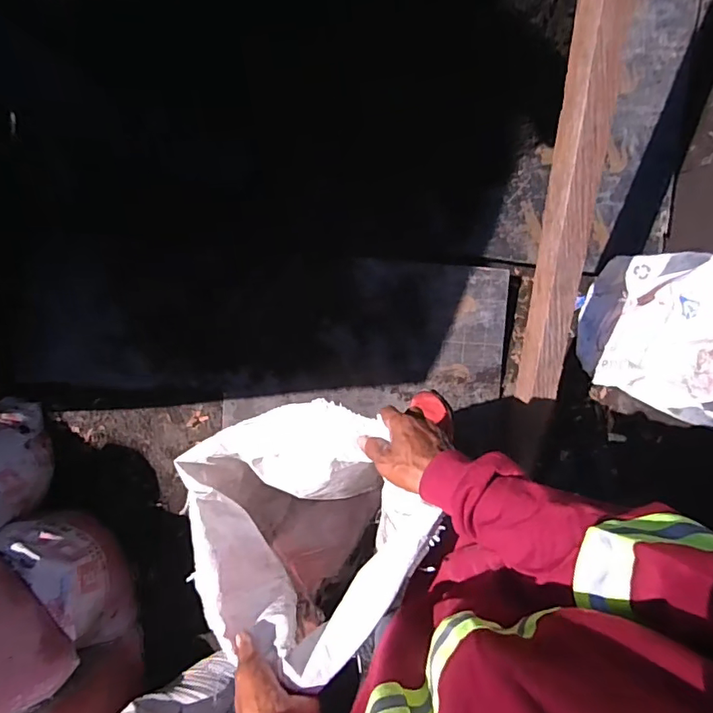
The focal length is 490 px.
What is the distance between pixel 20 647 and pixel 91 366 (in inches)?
25.11

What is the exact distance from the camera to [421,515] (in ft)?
1.767

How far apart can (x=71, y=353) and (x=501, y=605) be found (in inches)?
48.25

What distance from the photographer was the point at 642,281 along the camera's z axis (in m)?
1.168

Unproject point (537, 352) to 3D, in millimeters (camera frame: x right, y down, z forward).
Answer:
(353, -7, 963)

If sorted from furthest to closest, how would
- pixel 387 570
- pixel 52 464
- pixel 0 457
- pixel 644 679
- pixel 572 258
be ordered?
pixel 52 464
pixel 0 457
pixel 572 258
pixel 387 570
pixel 644 679

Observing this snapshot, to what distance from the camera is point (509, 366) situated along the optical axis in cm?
127.7

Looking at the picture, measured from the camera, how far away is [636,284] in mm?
1171

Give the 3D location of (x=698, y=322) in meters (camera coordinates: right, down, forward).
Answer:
(0.841, -0.084, 1.215)

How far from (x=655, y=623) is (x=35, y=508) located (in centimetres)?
133.2

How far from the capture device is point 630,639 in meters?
0.271

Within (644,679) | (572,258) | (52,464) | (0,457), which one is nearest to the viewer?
(644,679)

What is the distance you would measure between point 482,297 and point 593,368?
342 mm

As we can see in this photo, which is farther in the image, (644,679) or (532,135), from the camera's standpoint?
(532,135)

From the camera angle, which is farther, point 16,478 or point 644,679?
point 16,478

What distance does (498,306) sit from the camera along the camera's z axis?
1.233 metres

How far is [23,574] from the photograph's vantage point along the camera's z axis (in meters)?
0.976

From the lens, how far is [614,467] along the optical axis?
1265 mm

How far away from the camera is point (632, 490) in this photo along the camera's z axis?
49.36 inches

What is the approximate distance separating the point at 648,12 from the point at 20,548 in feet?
6.217

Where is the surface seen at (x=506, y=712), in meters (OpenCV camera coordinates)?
(0.072, 0.172, 0.238)

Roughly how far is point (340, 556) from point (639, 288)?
0.917 m

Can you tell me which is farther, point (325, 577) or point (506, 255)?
point (506, 255)
